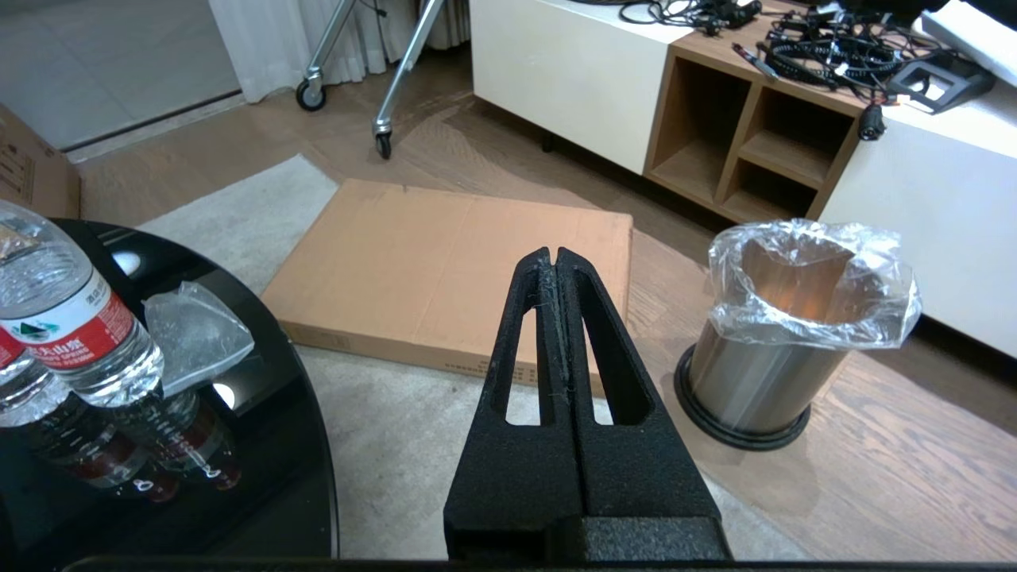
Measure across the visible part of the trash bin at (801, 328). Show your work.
Physical size ≈ 37.5 cm
Opposite edges: (768, 449), (830, 224)
Apparent size = √((830 - 768)² + (449 - 224)²) = 233 px
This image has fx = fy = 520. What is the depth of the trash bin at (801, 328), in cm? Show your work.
Distance = focal length × physical size / apparent size = 520 × 37.5 / 233 = 83.7 cm
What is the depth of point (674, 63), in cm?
100.1
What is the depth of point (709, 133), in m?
1.275
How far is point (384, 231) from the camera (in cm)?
115.4
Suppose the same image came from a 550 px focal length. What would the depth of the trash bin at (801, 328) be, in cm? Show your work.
Distance = focal length × physical size / apparent size = 550 × 37.5 / 233 = 88.5 cm
